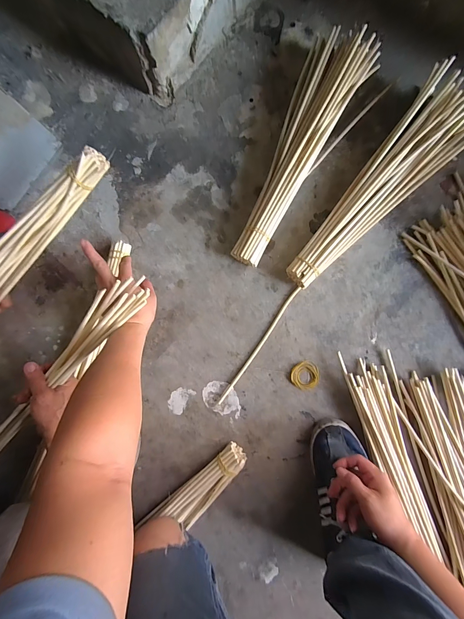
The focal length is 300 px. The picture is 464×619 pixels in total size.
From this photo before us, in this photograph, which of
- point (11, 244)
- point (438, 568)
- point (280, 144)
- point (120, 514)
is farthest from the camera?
point (280, 144)

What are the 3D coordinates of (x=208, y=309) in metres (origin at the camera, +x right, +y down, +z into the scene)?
(-0.047, 0.000, 0.609)

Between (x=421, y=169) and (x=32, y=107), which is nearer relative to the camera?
(x=421, y=169)

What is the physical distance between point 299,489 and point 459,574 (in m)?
0.308

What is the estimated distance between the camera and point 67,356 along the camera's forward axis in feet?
1.615

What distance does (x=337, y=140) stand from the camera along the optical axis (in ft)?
1.916

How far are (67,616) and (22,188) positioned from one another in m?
0.696

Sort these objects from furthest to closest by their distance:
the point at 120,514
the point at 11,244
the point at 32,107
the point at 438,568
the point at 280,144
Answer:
the point at 32,107
the point at 280,144
the point at 11,244
the point at 438,568
the point at 120,514

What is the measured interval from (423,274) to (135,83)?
68.9 centimetres

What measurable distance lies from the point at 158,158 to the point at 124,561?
0.640 m

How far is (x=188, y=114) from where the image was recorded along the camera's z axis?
0.617 meters

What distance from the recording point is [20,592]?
0.601ft

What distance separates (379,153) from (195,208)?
354 mm

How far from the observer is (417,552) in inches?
16.04

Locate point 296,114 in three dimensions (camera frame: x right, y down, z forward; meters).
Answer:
(0.120, -0.364, 0.559)

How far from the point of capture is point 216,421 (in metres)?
0.604

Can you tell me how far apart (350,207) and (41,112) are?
664mm

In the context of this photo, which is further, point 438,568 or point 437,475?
point 437,475

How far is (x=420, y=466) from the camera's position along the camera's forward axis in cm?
56.9

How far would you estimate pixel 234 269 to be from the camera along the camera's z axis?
60.7cm

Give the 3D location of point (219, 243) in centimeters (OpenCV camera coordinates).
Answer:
(-2.6, -13.5, 60.9)

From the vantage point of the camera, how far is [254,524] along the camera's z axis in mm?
592
